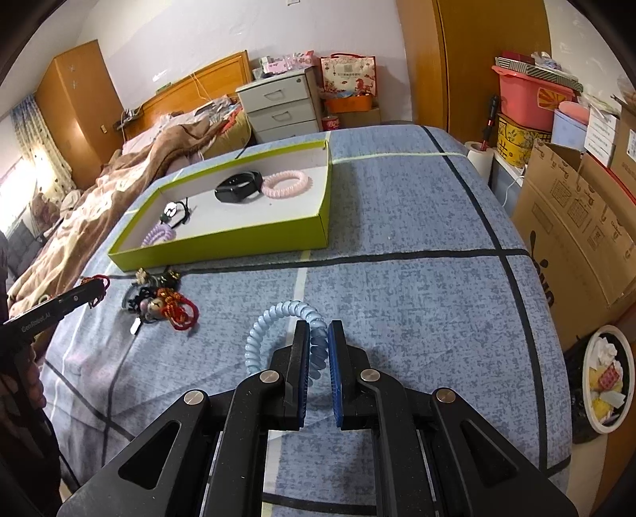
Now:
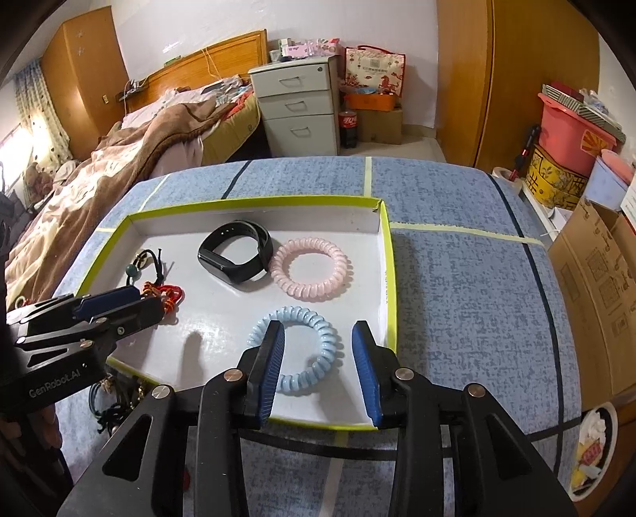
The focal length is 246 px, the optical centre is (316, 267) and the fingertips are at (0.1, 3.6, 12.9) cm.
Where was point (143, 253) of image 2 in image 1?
[172, 207]
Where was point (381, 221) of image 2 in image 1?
[327, 153]
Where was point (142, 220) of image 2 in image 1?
[169, 189]
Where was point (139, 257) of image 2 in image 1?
[170, 209]
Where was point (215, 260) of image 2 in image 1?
[227, 187]
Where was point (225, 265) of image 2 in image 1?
[234, 188]
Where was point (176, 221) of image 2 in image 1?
[195, 184]
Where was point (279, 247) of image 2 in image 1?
[267, 178]
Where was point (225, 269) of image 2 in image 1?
[234, 190]
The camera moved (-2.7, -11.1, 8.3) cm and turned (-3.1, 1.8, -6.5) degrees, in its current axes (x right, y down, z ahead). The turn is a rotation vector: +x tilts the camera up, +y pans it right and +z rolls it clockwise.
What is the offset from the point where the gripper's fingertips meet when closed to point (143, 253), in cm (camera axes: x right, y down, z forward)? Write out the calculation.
In image 1: (172, 207)
Lens distortion: too large to triangulate
Estimated depth ≈ 20.5 cm
Right of the camera ≈ -17.6 cm
Down from the camera ≈ -1.4 cm
Offset = (right, down, depth) - fingertips = (-17.6, -1.4, 20.5) - (0.1, 3.6, 12.9) = (-17.7, -5.0, 7.6) cm
Between the fingers? no
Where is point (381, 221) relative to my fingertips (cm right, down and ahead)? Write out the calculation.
In image 1: (327, 153)
Lens distortion: too large to triangulate
Estimated depth ≈ 16.6 cm
Right of the camera ≈ 4.6 cm
Down from the camera ≈ -3.2 cm
Offset = (right, down, depth) - fingertips = (4.6, -3.2, 16.6) - (0.1, 3.6, 12.9) = (4.5, -6.8, 3.7) cm
Between the fingers? no
